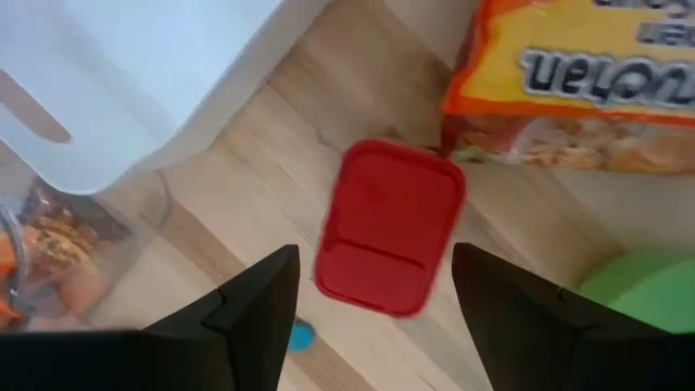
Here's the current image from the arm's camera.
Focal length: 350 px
| true width of the red flip lid | 2 inches. |
| the red flip lid z distance from camera | 5 inches. |
